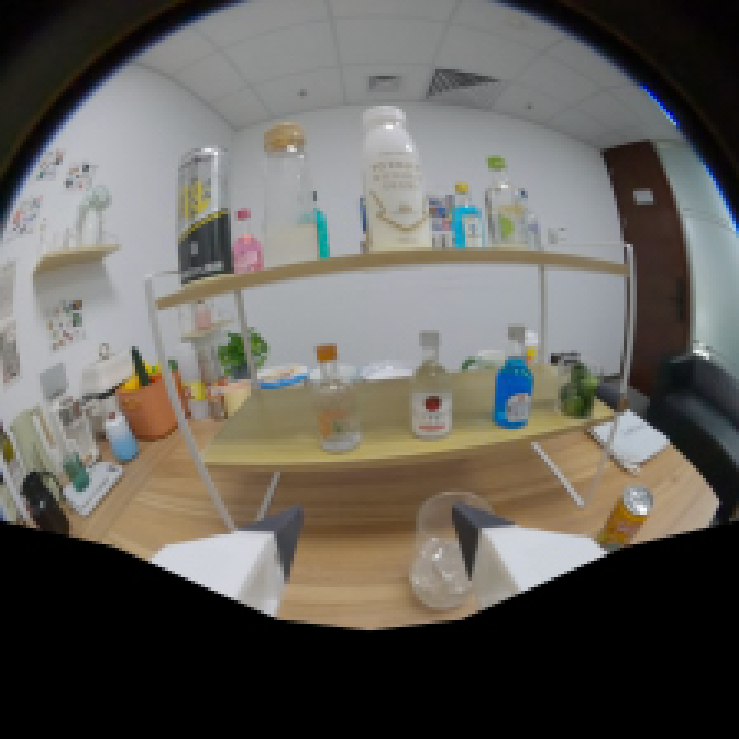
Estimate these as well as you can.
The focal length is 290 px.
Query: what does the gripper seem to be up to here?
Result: it looks like it's handling a glass of ice, maybe to make a drink.
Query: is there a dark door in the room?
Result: yes, there's a dark brown door on the right.
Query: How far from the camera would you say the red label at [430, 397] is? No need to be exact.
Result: 10 in
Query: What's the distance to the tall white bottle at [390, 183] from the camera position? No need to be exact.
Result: 7 in
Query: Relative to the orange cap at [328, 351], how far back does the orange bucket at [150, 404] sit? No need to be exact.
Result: 13 in
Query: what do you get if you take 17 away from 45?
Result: you get 28.
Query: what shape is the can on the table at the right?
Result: a cylinder
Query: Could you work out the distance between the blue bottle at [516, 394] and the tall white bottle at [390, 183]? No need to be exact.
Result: 8 in
